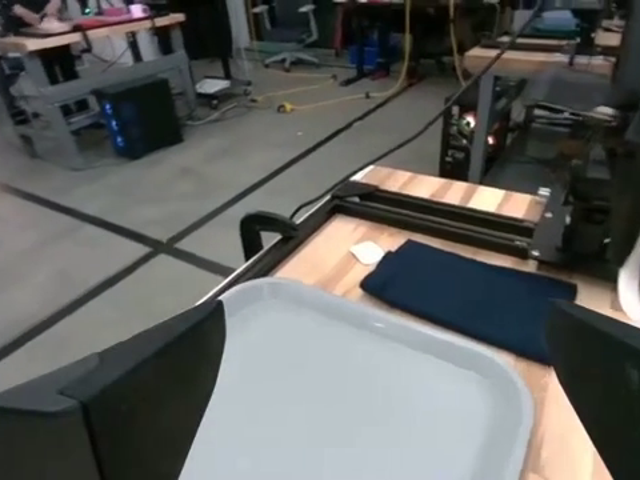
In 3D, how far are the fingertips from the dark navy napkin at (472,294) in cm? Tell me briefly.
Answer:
Close to 42.9 centimeters.
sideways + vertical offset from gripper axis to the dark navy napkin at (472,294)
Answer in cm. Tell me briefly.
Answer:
Shift 13.7 centimeters to the right and 17.5 centimeters down.
